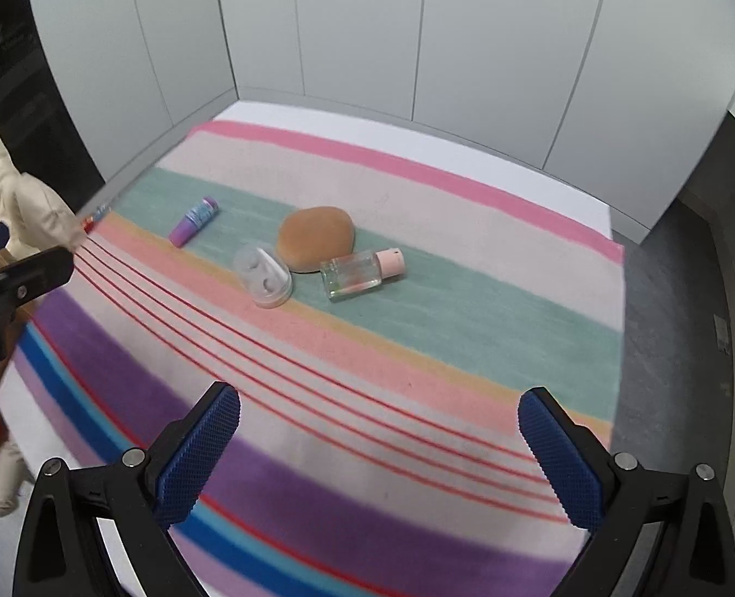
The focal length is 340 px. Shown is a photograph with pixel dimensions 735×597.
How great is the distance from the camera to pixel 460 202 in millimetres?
305

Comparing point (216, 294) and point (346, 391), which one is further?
point (216, 294)

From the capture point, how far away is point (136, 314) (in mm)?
244

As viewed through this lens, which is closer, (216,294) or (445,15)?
(216,294)

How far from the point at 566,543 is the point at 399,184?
34.2 centimetres

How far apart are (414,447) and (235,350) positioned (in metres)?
0.141

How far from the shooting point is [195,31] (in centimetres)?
89.5

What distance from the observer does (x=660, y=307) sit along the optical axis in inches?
29.60

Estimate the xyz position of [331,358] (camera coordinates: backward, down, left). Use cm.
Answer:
(-22.9, 4.1, 2.5)

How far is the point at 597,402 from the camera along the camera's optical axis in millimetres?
205

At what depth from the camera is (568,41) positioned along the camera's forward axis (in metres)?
0.551

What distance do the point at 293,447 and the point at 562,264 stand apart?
10.54 inches

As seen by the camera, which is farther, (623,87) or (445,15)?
(445,15)

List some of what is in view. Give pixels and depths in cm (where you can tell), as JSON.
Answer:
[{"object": "cream padded jacket", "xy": [9, 193]}, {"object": "purple tube", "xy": [193, 221], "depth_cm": 27.8}, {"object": "striped cloth", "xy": [430, 362], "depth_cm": 22.7}, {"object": "clear plastic case", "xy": [263, 276]}, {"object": "pink cap", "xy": [391, 262], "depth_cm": 24.3}, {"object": "tan rounded sponge", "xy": [316, 237], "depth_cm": 26.2}]

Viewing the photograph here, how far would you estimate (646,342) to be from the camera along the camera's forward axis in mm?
699

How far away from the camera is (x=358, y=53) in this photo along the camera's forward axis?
903mm

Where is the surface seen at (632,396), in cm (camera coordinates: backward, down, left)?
(-63.0, 25.4, -66.7)

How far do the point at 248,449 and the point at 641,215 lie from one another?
1191 mm
